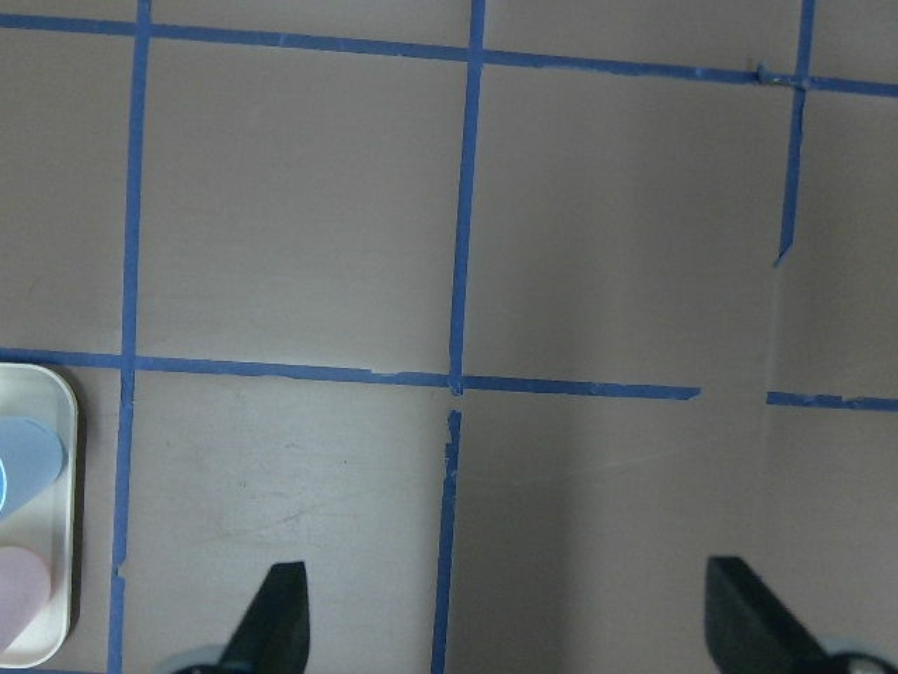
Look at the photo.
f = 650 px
How far must I translate sideways so my jaws align with the IKEA cup seen at (32, 455)? Tell me briefly.
Answer:
About 11.4 inches to the left, I think.
How far forward of the tool tip is the IKEA cup seen at (32, 455), along the tool axis? Tell me briefly.
Answer:
10.2 inches forward.
